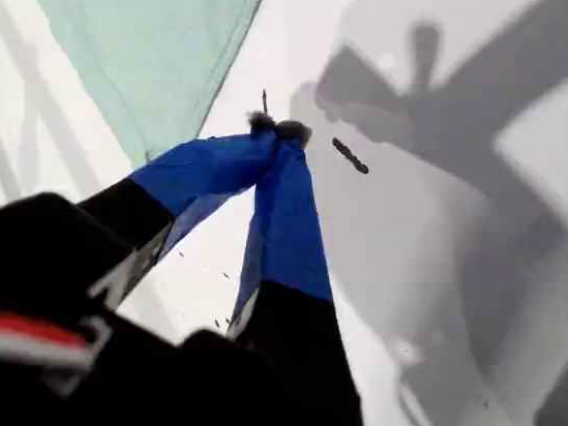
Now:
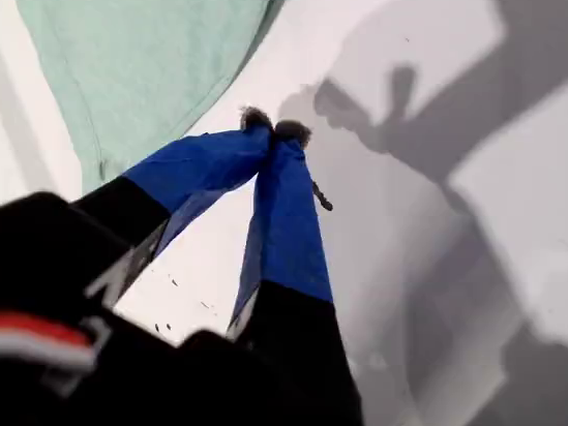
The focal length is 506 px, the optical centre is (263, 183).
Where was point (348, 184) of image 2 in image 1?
[375, 147]
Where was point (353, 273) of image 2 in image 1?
[396, 244]
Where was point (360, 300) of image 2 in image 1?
[408, 272]
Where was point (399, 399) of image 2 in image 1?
[467, 378]
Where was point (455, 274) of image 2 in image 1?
[507, 228]
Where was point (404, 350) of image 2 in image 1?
[463, 321]
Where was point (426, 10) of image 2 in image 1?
out of view
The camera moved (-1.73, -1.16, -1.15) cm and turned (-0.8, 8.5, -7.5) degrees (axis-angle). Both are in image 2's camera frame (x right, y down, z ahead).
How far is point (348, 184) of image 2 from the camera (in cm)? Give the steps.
Same point in image 1: (375, 147)
Lens distortion: small
With the camera's turn undone = (375, 147) rotated by (0.8, -8.5, 7.5) degrees = (303, 151)
Parallax in x = 303 - 348 = -45 px
Pixels from centre = 303 - 263 = 40 px
Depth = (focal length * move right - pixels from centre * move ahead) / parallax = (506 * (-1.73) - 40 * (-1.15)) / (-45) = (-875.38 - (-46)) / (-45) = -829.38 / (-45) = 18.4 cm
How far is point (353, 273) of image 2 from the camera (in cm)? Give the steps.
Same point in image 1: (396, 244)
Lens distortion: small
With the camera's turn undone = (396, 244) rotated by (0.8, -8.5, 7.5) degrees = (310, 247)
Parallax in x = 310 - 353 = -43 px
Pixels from centre = 310 - 263 = 47 px
Depth = (focal length * move right - pixels from centre * move ahead) / parallax = (506 * (-1.73) - 47 * (-1.15)) / (-43) = (-875.38 - (-54.05)) / (-43) = -821.33 / (-43) = 19.1 cm
